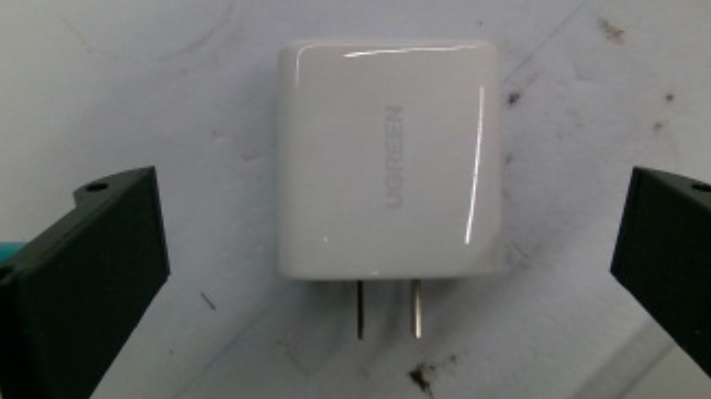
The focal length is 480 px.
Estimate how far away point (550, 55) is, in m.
0.124
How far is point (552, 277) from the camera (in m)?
0.123
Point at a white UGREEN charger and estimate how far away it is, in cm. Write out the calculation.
Location: (389, 107)
Edge pixels: (390, 42), (390, 277)
Size in the image = 277 - 42 = 235 px
Real size ≈ 4.9 cm
Distance from the camera = focal length × real size / size in the image = 480 × 4.9 / 235 = 10.0 cm
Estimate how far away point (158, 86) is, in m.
0.120
